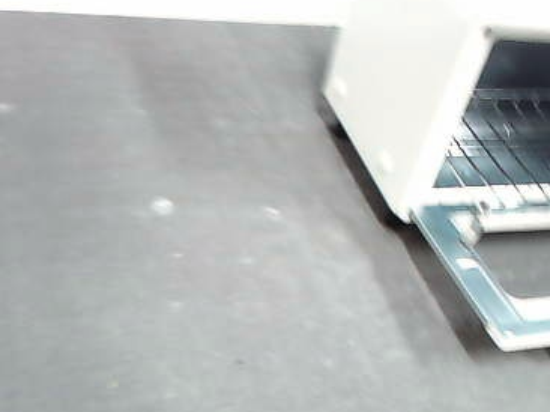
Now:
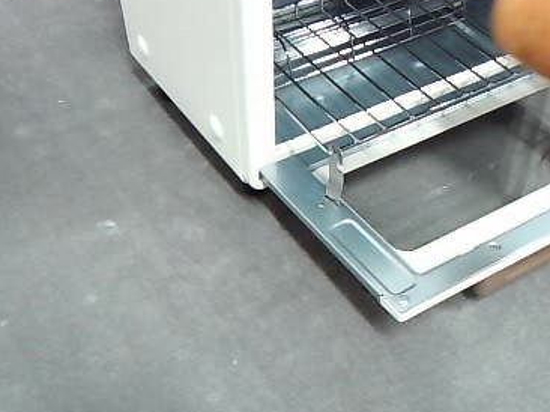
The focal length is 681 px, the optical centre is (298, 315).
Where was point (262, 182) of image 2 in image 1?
[409, 216]
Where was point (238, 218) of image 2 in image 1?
[375, 239]
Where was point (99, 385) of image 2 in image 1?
[241, 323]
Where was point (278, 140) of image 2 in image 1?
[437, 185]
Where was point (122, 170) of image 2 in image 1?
[291, 176]
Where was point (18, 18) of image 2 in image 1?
[233, 40]
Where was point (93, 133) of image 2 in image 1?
[274, 141]
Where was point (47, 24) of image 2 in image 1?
[254, 51]
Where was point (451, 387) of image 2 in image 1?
out of view
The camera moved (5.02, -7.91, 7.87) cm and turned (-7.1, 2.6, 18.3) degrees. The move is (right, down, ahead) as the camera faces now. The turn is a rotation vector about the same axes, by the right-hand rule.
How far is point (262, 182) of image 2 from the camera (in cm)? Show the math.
In image 1: (409, 216)
Lens distortion: small
Without the rotation = (409, 216) rotated by (7.1, -2.6, -18.3) degrees = (330, 104)
Disparity in y = 104 - 182 = -78 px
Pixels from centre = 104 - 315 = -211 px
Depth = (focal length * move down - pixels from centre * move ahead) / disparity = (681 * (-7.91) - (-211) * 7.87) / (-78) = (-5386.71 - (-1660.57)) / (-78) = -3726.14 / (-78) = 47.8 cm
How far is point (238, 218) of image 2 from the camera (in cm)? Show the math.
In image 1: (375, 239)
Lens distortion: small
Without the rotation = (375, 239) rotated by (7.1, -2.6, -18.3) degrees = (304, 138)
Disparity in y = 138 - 218 = -80 px
Pixels from centre = 138 - 315 = -177 px
Depth = (focal length * move down - pixels from centre * move ahead) / disparity = (681 * (-7.91) - (-177) * 7.87) / (-80) = (-5386.71 - (-1392.99)) / (-80) = -3993.72 / (-80) = 49.9 cm
